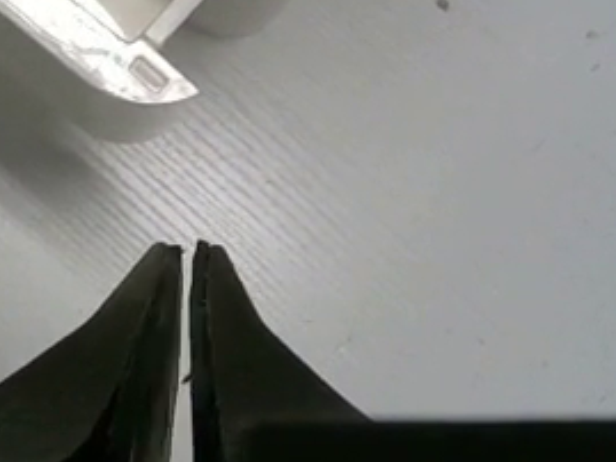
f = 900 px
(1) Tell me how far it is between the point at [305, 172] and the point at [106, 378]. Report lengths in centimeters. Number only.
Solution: 29
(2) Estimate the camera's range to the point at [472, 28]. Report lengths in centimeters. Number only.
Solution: 40
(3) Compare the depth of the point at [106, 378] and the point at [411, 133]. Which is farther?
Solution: point at [411, 133]
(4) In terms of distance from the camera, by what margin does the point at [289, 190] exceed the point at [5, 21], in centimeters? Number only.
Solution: 17
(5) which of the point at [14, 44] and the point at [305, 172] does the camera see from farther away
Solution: point at [305, 172]
